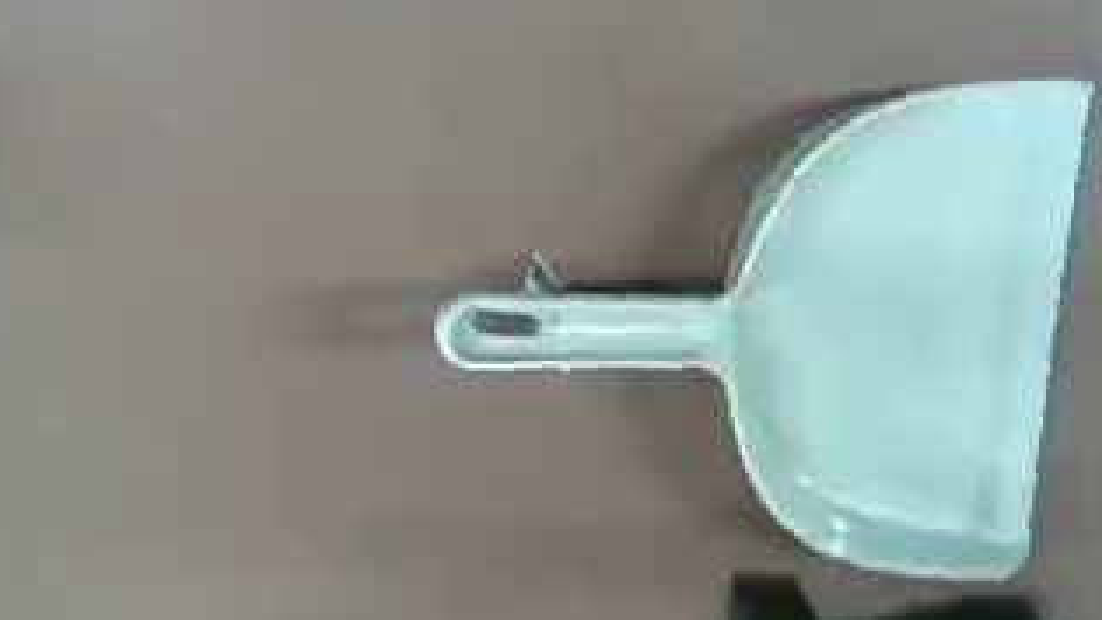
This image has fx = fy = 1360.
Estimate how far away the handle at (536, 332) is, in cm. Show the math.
True size ~ 12.8 cm
Edge pixels: (435, 332), (718, 332)
Size in pixels = 718 - 435 = 283 px
Depth = focal length * true size / size in pixels = 1360 * 12.8 / 283 = 61.5 cm
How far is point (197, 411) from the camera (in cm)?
65.2
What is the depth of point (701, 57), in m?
0.622
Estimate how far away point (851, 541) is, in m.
0.636
